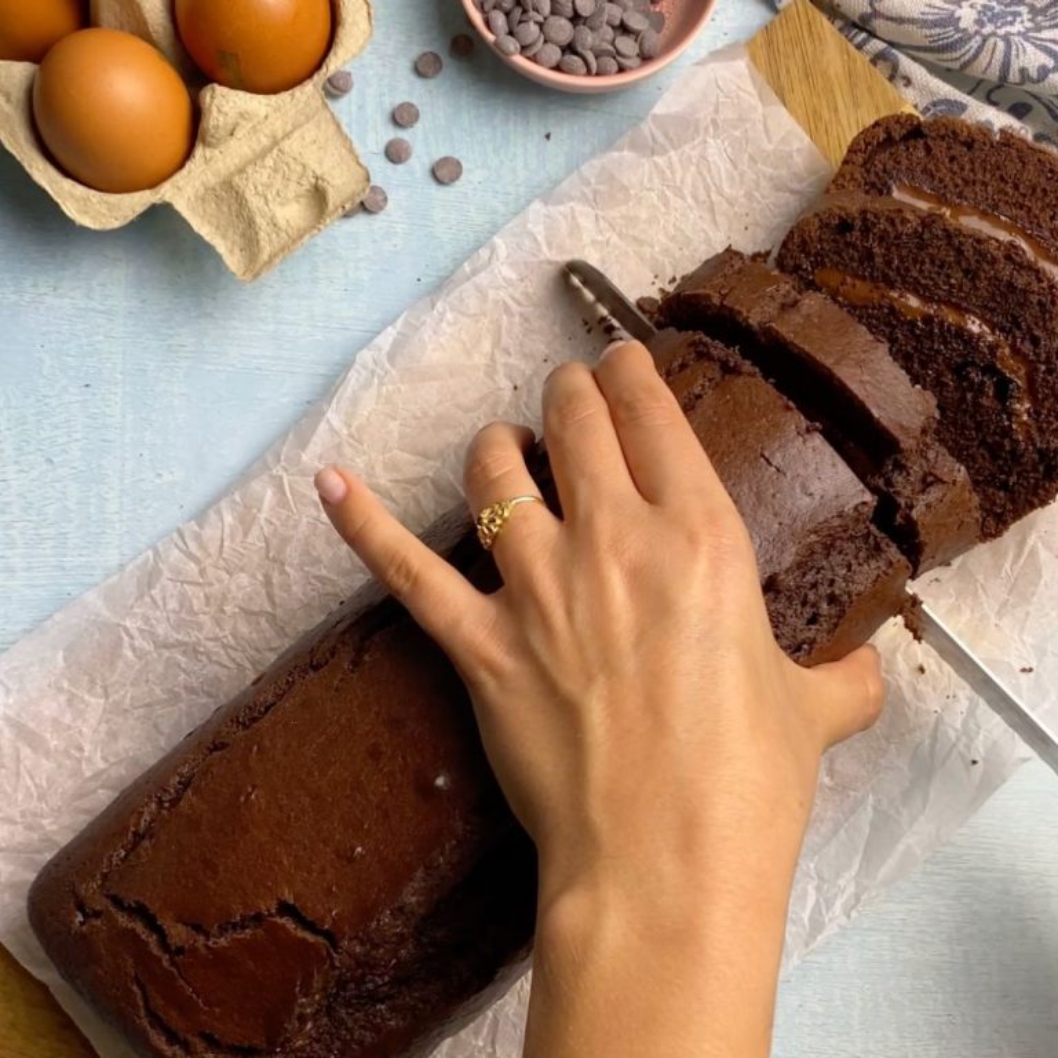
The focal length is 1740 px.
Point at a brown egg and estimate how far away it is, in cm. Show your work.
Pixel: (113, 110)
Endpoints: (54, 47), (171, 175)
Apparent size = sqrt((171 - 54)**2 + (175 - 47)**2) = 173 px
Actual size ~ 5.1 cm
Distance from the camera = focal length * actual size / apparent size = 1740 * 5.1 / 173 = 51.3 cm
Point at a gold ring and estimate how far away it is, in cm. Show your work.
Pixel: (499, 518)
Endpoints: (478, 536), (537, 496)
Apparent size = sqrt((537 - 478)**2 + (536 - 496)**2) = 71 px
Actual size ~ 1.8 cm
Distance from the camera = focal length * actual size / apparent size = 1740 * 1.8 / 71 = 44.1 cm
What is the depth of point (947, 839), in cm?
56.2
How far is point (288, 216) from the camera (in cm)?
55.0
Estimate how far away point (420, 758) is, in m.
0.455
